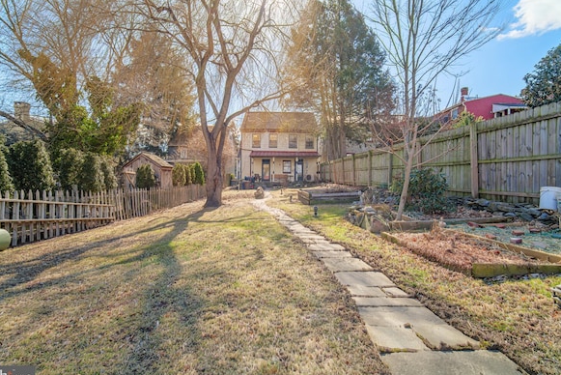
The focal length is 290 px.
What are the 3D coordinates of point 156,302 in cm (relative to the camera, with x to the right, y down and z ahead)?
(-125, 116, 297)

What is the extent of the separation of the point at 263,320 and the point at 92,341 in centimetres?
134

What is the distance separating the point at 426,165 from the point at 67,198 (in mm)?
10286

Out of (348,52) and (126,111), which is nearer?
(126,111)

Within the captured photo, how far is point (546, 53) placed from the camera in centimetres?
1325

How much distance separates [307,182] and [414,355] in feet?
82.7

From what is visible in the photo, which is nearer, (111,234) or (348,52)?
(111,234)

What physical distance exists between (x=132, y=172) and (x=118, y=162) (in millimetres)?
907

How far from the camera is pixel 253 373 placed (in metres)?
1.87

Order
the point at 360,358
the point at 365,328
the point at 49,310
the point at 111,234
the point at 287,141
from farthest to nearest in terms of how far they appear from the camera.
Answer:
1. the point at 287,141
2. the point at 111,234
3. the point at 49,310
4. the point at 365,328
5. the point at 360,358

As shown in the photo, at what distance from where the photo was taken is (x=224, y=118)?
12200 millimetres

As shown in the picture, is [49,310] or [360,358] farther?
[49,310]

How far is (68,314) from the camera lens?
9.05 feet

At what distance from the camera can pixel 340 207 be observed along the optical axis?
35.0 ft

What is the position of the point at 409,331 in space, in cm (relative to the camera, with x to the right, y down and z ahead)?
(102, 113, 234)

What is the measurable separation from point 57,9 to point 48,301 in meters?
6.89

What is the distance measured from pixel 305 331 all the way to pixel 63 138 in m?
12.8

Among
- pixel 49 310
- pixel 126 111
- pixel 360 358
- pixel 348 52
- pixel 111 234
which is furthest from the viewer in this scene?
pixel 348 52

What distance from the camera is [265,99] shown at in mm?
12264

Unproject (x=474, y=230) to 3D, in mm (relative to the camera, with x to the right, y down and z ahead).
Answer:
(3497, 770, 5326)

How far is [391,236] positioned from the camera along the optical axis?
5267 millimetres

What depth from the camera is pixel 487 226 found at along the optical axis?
5.65 meters

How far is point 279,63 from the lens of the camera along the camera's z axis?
1155cm
